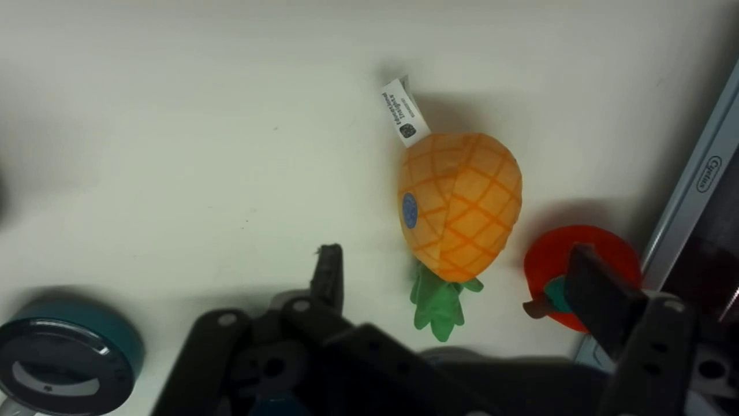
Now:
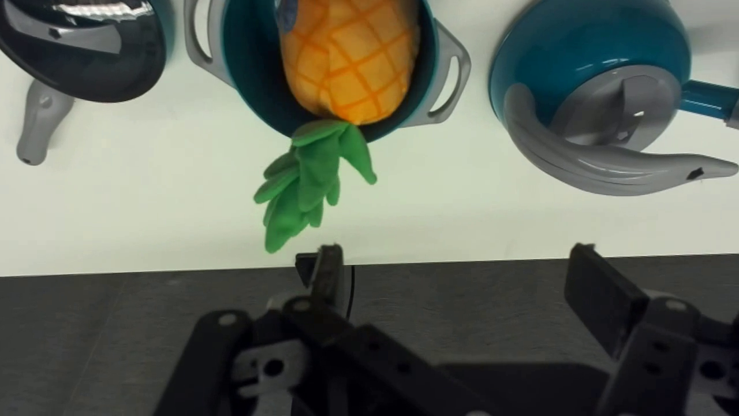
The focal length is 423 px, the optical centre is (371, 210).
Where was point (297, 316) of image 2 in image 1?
on the gripper
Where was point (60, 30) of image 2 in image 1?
[53, 386]
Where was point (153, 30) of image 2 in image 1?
[128, 380]
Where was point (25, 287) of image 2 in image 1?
out of view
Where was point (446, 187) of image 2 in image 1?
out of view
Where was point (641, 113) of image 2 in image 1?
out of view
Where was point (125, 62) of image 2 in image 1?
[98, 397]
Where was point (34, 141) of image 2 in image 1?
out of view
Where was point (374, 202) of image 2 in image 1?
out of view
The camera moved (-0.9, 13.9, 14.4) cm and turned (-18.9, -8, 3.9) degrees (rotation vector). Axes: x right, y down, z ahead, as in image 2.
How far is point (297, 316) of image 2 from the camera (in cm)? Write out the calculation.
Match in image 1: it moves with the camera, so can't triangulate
Depth ~ 11.2 cm
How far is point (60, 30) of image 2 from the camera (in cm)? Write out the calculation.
Match in image 1: (53, 386)
Lens distortion: small
Without the rotation = (53, 386) rotated by (18.9, 8, -3.9) degrees = (163, 245)
Shift in y = 245 - 30 = 215 px
Pixels from centre = 245 - 210 = 35 px
Depth = (focal length * move down - pixels from centre * move ahead) / shift = (423 * 13.9 - 35 * 14.4) / 215 = (5879.7 - 504) / 215 = 5375.7 / 215 = 25.0 cm
